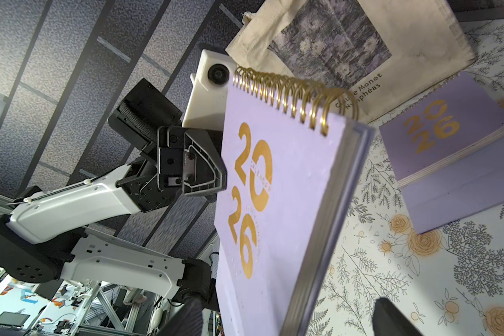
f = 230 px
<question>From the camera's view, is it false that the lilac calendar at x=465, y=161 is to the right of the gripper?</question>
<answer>no</answer>
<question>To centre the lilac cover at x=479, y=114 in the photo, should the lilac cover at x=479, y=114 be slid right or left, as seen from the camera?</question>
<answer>left</answer>
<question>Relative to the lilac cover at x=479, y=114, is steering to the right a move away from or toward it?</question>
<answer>toward</answer>
